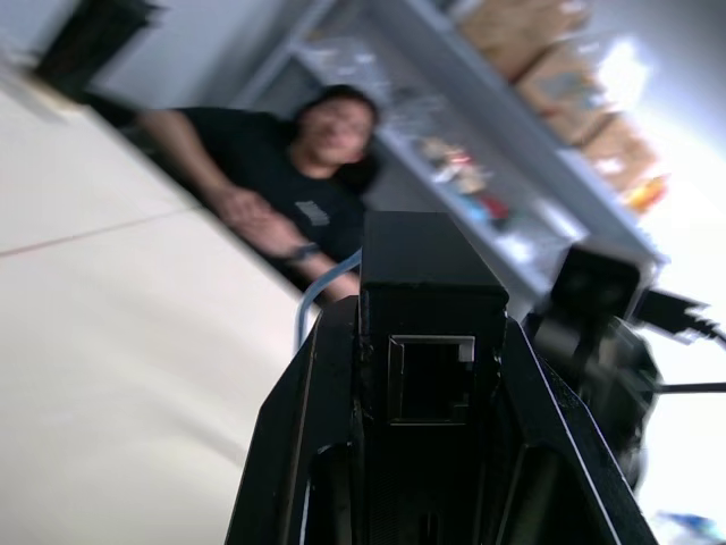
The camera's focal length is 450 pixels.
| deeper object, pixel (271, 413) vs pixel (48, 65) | pixel (48, 65) |
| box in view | true |
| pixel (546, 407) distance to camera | 6 cm |
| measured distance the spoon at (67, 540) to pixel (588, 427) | no spoon in view |
